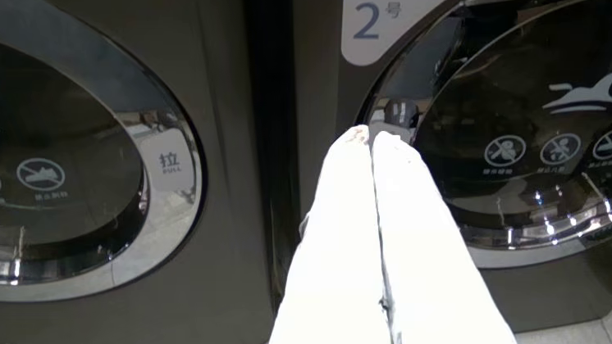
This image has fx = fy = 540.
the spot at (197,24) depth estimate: 53.5 centimeters
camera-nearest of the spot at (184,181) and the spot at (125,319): the spot at (184,181)
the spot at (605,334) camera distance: 110.1 centimeters
